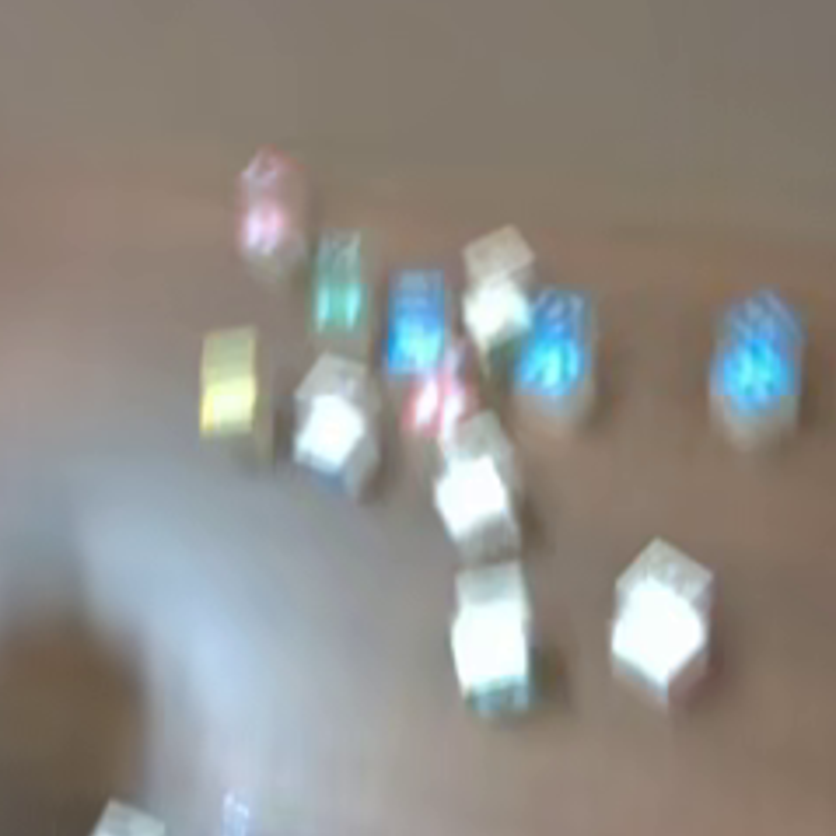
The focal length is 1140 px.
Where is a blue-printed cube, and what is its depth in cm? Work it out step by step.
Location: (757, 348)
Edges: (711, 370), (799, 370)
Span in pixels = 799 − 711 = 88 px
Physical span ≈ 3.8 cm
Distance = focal length × physical span ÷ span in pixels = 1140 × 3.8 ÷ 88 = 49.2 cm
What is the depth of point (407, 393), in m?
0.574
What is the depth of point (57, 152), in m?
0.793
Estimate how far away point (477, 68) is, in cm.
58.2
